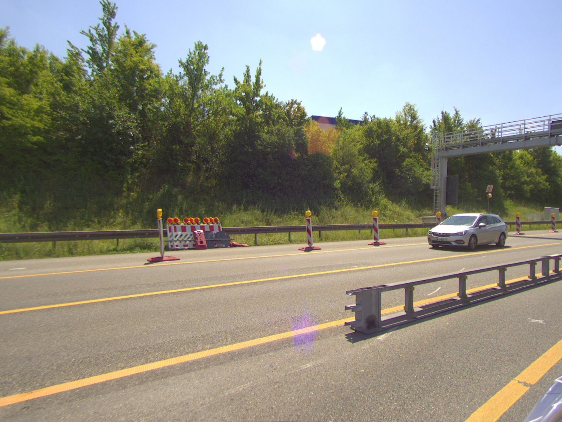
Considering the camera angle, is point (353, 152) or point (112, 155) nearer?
point (112, 155)

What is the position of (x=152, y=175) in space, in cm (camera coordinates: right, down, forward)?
(-762, -203, 2077)

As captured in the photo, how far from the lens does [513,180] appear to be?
44733 millimetres

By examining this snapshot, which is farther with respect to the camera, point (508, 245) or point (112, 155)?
point (112, 155)

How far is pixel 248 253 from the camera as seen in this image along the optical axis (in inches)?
487

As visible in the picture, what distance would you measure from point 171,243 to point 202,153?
32.1ft

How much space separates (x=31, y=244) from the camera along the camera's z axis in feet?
38.6

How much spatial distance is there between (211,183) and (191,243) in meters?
8.52

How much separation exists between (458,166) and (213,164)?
91.1ft

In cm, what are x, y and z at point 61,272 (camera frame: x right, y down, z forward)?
(-522, 141, 840)

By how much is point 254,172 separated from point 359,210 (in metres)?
8.54

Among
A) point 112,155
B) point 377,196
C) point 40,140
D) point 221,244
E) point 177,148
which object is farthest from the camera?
point 377,196

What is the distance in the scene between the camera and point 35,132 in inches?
721

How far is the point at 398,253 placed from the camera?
40.4 ft

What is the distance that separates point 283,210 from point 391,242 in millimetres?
7866

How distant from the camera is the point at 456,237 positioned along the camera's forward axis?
13.9 metres

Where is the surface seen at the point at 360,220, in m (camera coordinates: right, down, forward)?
(5.57, 0.63, 24.25)

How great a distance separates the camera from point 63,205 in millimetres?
16199

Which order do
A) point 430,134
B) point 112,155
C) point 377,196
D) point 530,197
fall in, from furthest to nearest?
point 530,197 > point 430,134 > point 377,196 > point 112,155

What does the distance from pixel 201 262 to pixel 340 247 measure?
626 centimetres

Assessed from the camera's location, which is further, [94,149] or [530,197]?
[530,197]

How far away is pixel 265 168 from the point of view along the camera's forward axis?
23.7m

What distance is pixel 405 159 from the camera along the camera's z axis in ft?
111
